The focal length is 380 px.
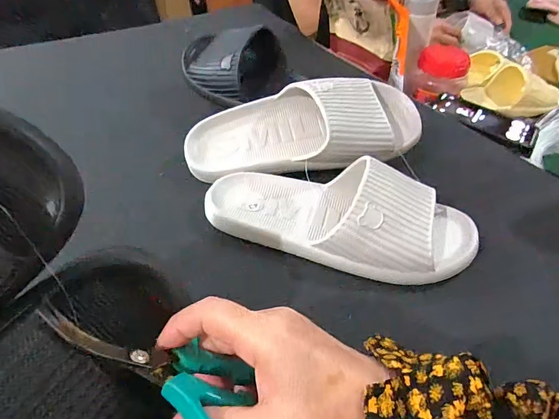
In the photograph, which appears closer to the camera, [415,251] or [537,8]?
[415,251]

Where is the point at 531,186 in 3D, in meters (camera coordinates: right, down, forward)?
(0.305, -0.027, 0.470)

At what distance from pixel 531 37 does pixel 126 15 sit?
1348 millimetres

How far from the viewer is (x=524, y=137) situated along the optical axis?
602 millimetres

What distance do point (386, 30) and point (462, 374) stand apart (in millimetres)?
612

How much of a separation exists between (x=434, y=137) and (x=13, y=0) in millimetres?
983

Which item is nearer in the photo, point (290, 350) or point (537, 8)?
point (290, 350)

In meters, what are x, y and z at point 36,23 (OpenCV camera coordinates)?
(-0.592, -0.454, 0.929)

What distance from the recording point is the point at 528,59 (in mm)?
955

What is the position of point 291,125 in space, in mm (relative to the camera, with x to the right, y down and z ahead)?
(14, -99, 453)

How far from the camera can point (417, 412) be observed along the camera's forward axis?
7.50 inches

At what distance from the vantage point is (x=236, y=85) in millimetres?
504

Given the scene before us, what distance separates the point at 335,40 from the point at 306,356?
0.737m

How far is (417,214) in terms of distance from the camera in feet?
1.160

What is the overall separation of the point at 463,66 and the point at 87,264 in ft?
2.260

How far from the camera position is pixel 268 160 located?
441mm

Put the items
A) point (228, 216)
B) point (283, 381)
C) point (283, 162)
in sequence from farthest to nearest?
point (283, 162)
point (228, 216)
point (283, 381)

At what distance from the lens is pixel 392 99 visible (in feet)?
1.508

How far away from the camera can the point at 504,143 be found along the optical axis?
55.1 cm

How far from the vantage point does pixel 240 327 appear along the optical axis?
0.199 meters

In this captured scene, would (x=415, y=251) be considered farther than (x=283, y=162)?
No

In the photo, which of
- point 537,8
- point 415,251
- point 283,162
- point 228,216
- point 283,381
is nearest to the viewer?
point 283,381

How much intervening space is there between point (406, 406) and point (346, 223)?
16.9cm
